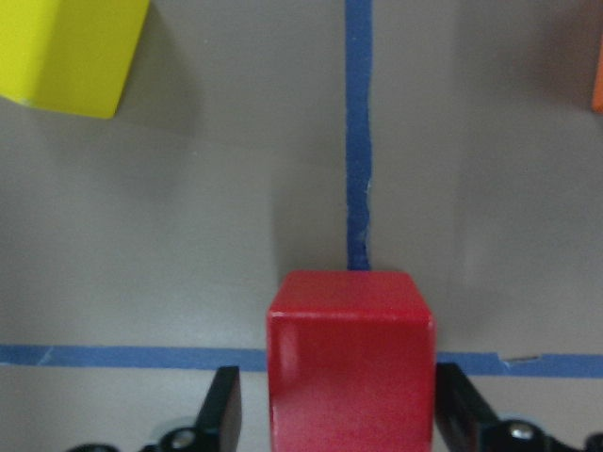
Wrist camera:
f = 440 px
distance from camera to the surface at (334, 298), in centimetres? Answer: 13.9
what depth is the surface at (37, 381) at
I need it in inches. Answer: 7.8
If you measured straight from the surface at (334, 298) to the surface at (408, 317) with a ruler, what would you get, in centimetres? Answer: 2.5
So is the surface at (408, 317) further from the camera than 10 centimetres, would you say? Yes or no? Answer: Yes
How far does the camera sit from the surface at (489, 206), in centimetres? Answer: 16.5
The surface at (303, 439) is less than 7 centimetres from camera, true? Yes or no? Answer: No
